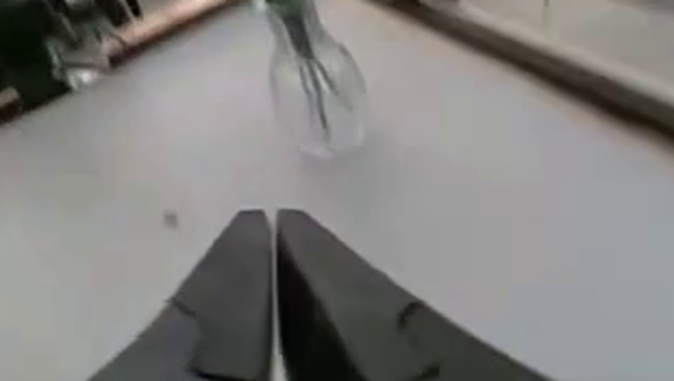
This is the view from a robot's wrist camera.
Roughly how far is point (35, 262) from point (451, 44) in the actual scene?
399 millimeters
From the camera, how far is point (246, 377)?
61 millimeters
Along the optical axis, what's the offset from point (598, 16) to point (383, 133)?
-1856 millimeters
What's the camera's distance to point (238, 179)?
567 millimeters
